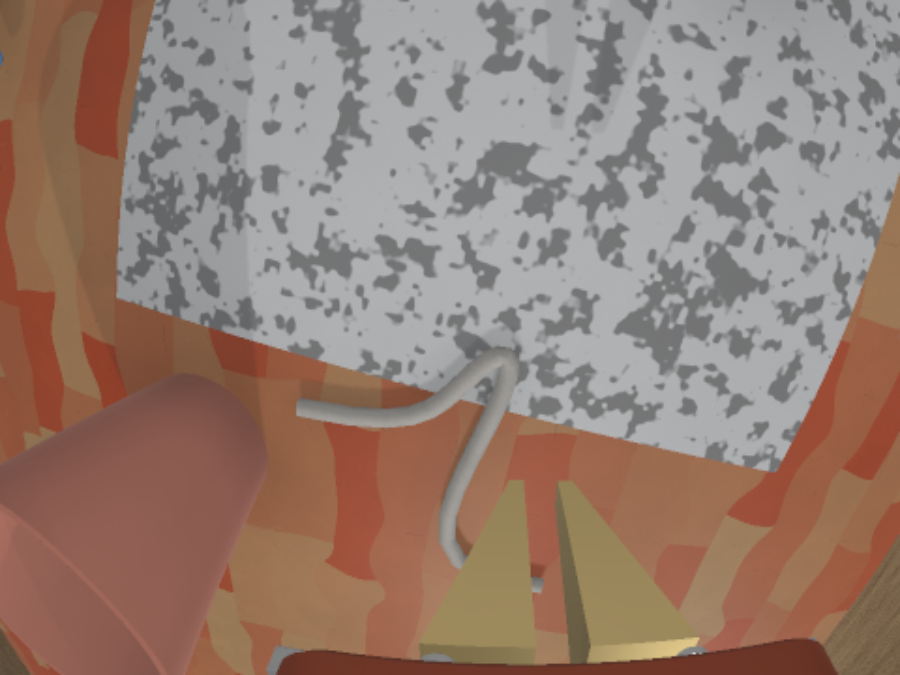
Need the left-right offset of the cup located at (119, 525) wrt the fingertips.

Left by 0.104 m

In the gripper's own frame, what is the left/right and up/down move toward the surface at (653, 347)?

Right by 0.042 m, then up by 0.013 m

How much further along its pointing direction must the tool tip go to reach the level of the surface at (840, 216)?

0.060 m

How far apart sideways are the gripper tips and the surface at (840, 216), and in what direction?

Right by 0.108 m

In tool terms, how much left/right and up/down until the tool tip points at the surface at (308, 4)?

Left by 0.070 m, then up by 0.127 m

